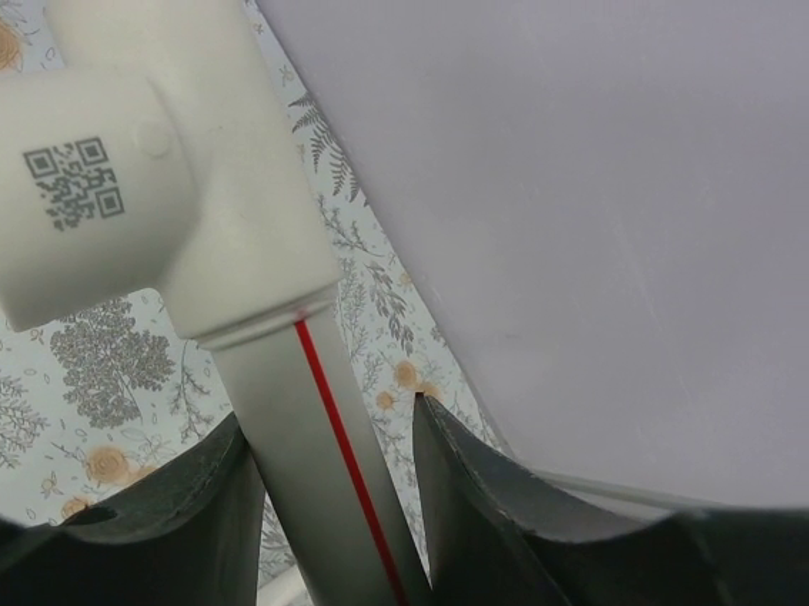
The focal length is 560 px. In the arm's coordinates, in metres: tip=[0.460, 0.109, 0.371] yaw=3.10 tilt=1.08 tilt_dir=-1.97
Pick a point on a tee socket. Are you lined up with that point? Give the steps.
Tee socket: at (83, 187)
Where the gripper would land if lowered vertically: (99, 399)
Offset right in the picture: about -0.070 m
Offset up in the picture: about 0.033 m
Picture right, in the arm's axes = (cos(yaw), sin(yaw)) = (cos(3.10), sin(3.10)) = (-0.999, 0.042)
Picture up, in the arm's axes = (-sin(yaw), cos(yaw)) = (-0.042, -0.999)
Move = offset right * picture right + offset up * picture up = -0.070 * (-0.999, 0.042) + 0.033 * (-0.042, -0.999) = (0.069, -0.036) m
New position = tip + move = (0.460, 0.109) + (0.069, -0.036) = (0.529, 0.073) m
Length of the move = sqrt(0.069^2 + (-0.036)^2) = 0.078 m
Lined up (within 0.02 m)? 0.078 >= 0.02, so no
